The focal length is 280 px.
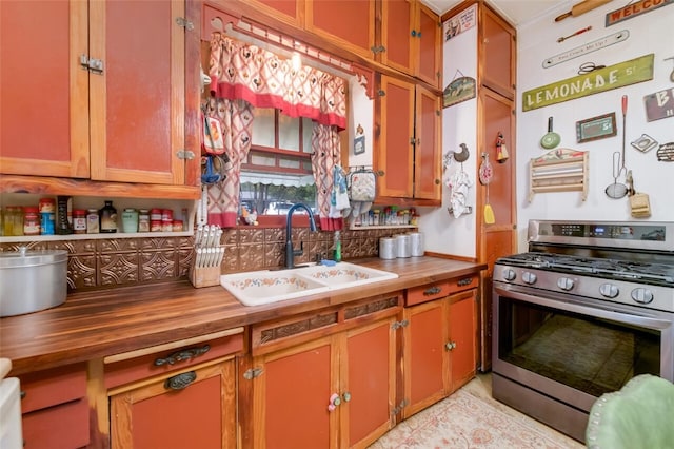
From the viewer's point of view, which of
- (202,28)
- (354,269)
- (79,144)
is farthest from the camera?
(354,269)

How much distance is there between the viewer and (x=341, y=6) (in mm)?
1753

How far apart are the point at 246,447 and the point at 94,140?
4.32 ft

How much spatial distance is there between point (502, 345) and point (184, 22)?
2.56 m

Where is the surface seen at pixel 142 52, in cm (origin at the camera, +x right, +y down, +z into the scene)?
(-77, -68, 111)

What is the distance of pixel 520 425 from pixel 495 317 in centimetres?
63

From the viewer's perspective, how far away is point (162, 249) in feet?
4.75

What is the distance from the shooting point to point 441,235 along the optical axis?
7.85 ft

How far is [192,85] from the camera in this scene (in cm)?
122

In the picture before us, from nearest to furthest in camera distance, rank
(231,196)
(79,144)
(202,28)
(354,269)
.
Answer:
(79,144)
(202,28)
(231,196)
(354,269)

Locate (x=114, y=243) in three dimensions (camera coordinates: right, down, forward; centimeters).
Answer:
(-106, 9, 133)

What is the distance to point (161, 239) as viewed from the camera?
145 centimetres

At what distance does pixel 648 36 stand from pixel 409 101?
1.56 m

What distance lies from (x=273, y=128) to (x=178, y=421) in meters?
1.72

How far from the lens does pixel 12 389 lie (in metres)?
0.64

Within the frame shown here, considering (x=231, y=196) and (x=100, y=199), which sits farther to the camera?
(x=231, y=196)

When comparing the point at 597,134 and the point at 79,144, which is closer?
the point at 79,144

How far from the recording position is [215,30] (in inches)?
52.8

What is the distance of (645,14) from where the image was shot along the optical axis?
1855mm

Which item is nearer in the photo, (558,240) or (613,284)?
(613,284)

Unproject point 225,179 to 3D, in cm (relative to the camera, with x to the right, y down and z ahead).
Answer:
(-65, -26, 163)

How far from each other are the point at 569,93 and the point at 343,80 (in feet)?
5.74

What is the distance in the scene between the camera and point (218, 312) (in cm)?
105
